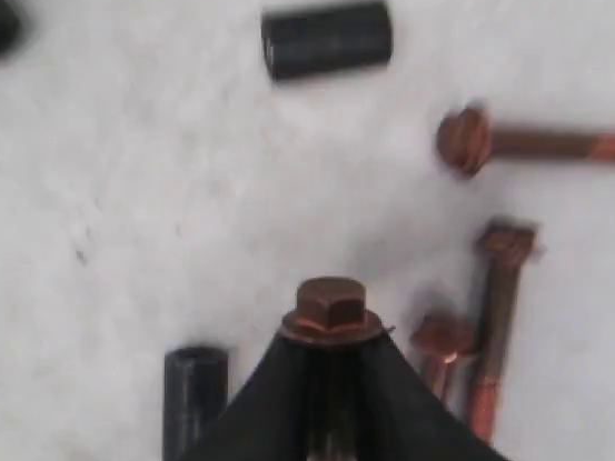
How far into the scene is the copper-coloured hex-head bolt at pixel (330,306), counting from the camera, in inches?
The camera is 4.0 inches from the copper-coloured hex-head bolt at pixel (330,306).

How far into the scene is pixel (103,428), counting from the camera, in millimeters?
Roughly 169 millimeters from the viewpoint.

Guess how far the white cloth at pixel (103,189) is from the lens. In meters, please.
About 0.161 meters.

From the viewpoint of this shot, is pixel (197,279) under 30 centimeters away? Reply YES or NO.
YES.

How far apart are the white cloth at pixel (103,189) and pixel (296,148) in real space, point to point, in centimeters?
Around 5.7 centimeters, point to point.

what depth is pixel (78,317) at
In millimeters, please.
Around 165 millimeters.

